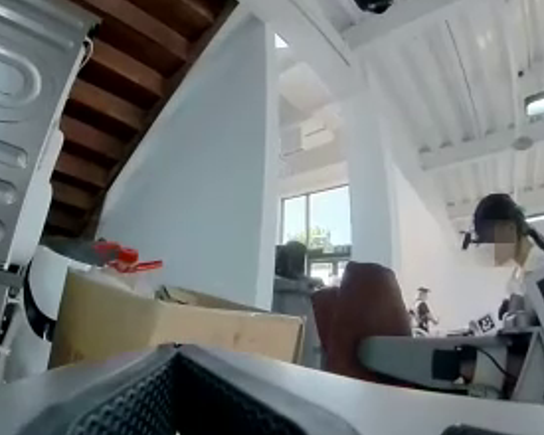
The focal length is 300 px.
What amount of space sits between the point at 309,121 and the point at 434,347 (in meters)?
4.06

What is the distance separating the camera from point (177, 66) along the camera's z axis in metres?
1.66

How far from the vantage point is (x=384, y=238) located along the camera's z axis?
1758mm

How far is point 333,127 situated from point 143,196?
289.4cm

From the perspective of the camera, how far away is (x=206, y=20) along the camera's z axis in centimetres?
151.2

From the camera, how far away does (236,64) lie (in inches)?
62.76

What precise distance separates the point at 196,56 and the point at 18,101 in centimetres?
130.3

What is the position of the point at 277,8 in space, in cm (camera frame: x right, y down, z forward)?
(9.5, -112.4, 146.1)

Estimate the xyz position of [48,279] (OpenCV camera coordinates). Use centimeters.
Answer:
(-97.9, 30.4, 107.6)

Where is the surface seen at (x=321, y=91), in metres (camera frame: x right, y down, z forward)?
(0.626, -1.446, 3.451)

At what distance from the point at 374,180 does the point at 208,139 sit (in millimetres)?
1031

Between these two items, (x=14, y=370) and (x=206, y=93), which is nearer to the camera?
(x=14, y=370)

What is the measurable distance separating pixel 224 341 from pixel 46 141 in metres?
0.67

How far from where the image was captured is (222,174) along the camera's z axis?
1411 millimetres

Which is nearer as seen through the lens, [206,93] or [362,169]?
[206,93]

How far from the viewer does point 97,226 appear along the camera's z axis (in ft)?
7.51

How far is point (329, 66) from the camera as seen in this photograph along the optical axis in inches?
73.74

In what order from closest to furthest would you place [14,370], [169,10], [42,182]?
[42,182] < [14,370] < [169,10]

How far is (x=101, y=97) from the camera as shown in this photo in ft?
5.09

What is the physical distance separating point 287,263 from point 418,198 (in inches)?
118.61

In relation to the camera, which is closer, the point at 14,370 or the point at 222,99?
the point at 14,370

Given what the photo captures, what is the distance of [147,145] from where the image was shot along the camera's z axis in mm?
2066

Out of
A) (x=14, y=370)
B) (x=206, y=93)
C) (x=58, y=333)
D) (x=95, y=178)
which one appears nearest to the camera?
(x=58, y=333)
